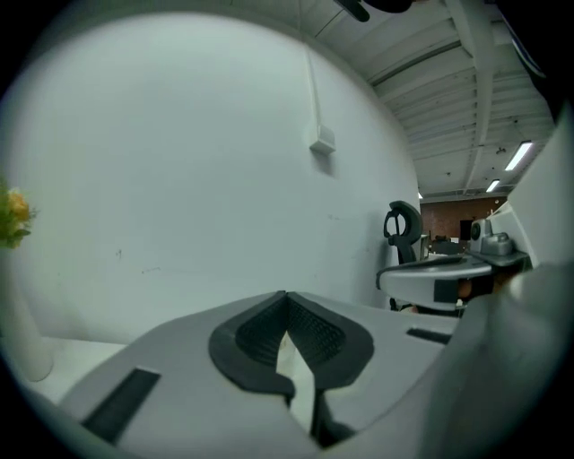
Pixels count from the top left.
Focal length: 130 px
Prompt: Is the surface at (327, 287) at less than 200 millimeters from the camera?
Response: no

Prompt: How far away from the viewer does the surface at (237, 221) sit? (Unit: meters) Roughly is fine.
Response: approx. 0.31 meters

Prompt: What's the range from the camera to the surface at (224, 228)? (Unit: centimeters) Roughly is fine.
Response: approx. 30 centimeters

